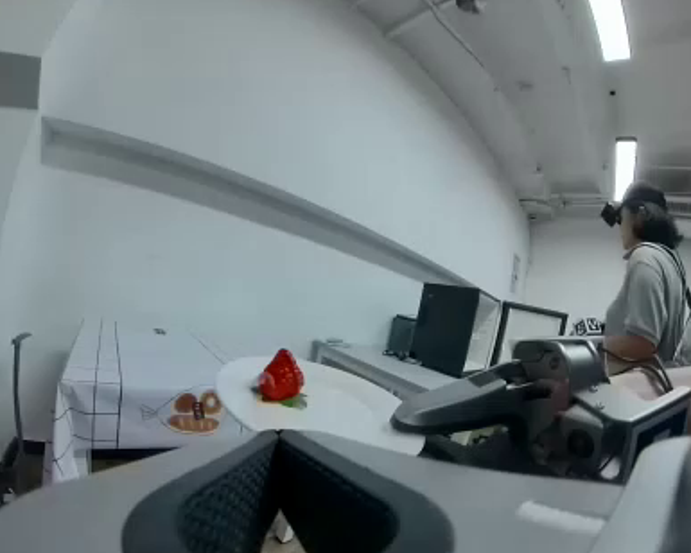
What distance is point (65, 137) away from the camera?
0.636 metres

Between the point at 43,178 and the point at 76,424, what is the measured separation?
973 millimetres

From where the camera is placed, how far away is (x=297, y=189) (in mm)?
1235

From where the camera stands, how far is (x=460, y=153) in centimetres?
241.0

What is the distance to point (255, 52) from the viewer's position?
105.8 centimetres

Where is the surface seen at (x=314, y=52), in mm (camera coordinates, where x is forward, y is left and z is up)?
(1299, 109, 1248)

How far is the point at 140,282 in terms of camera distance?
2.907 feet

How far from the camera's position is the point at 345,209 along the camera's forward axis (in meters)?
1.448

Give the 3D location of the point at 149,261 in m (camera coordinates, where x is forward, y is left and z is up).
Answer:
(0.911, 0.778, 0.077)

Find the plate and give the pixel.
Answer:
(322,399)

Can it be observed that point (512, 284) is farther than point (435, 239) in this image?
Yes

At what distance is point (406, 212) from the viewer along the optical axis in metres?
1.828

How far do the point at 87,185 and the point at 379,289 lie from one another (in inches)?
67.58

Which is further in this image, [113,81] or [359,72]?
[359,72]

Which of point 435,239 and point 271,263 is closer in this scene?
point 271,263

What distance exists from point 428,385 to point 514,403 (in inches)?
39.75

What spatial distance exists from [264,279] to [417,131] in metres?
1.571

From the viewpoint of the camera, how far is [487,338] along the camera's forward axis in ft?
4.917
